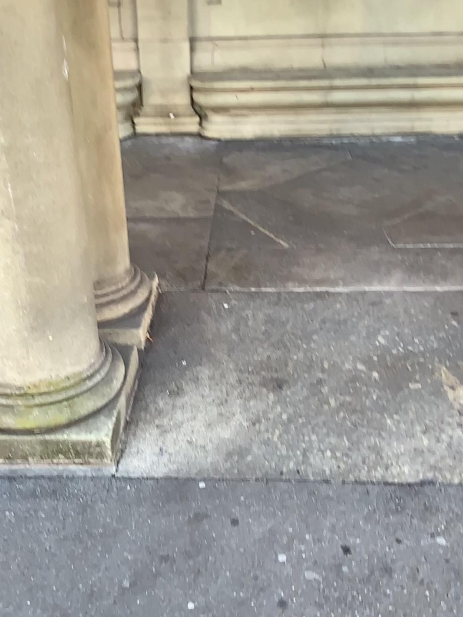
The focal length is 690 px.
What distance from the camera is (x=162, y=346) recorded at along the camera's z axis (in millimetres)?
2845

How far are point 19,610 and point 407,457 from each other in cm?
125

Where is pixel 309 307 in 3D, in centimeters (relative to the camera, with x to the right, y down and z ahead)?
(35, 0, 314)

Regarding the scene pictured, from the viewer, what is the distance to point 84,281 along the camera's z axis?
2.17m

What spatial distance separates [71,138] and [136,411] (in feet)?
3.25

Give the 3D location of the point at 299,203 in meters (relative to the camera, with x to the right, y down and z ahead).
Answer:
(0.43, -0.67, 4.42)

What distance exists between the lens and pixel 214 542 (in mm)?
1941

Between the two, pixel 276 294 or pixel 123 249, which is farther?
pixel 276 294

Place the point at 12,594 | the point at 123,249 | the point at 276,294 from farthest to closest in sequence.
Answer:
the point at 276,294, the point at 123,249, the point at 12,594

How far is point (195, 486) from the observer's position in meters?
2.13

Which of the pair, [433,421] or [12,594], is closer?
[12,594]

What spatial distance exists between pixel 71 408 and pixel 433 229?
256cm

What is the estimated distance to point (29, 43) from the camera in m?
1.76

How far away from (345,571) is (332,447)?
500mm

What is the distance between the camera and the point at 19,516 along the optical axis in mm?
2035

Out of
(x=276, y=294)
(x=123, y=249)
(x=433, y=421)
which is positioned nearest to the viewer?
(x=433, y=421)

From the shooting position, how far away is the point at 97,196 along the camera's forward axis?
2.38 meters

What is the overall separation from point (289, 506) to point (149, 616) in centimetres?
53

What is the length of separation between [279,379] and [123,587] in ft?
3.47

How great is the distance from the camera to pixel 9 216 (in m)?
1.91

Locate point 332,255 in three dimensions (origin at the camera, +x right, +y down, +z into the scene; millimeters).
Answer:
(527, -278, 3639)

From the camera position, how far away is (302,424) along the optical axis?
240 centimetres
